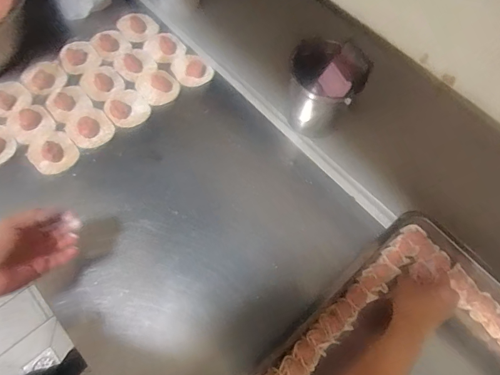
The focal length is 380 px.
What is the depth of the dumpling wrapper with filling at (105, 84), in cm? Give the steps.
Edges: (85, 93), (117, 72)
True size ≈ 7.5 cm
Size in the image = √((117 − 85)² + (93 − 72)²) = 38 px
Distance from the camera = focal length × true size ÷ size in the image = 380 × 7.5 ÷ 38 = 75.0 cm
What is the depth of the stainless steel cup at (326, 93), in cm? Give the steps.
Edges: (317, 37), (317, 136)
True size ≈ 17.6 cm
Size in the image = 136 − 37 = 99 px
Distance from the camera = focal length × true size ÷ size in the image = 380 × 17.6 ÷ 99 = 67.6 cm
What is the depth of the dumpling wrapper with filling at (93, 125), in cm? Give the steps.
Edges: (74, 111), (102, 145)
True size ≈ 8.0 cm
Size in the image = √((102 − 74)² + (145 − 111)²) = 44 px
Distance from the camera = focal length × true size ÷ size in the image = 380 × 8.0 ÷ 44 = 69.1 cm
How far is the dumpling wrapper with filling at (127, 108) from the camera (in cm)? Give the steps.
Edges: (116, 92), (141, 124)
True size ≈ 7.8 cm
Size in the image = √((141 − 116)² + (124 − 92)²) = 41 px
Distance from the camera = focal length × true size ÷ size in the image = 380 × 7.8 ÷ 41 = 72.3 cm
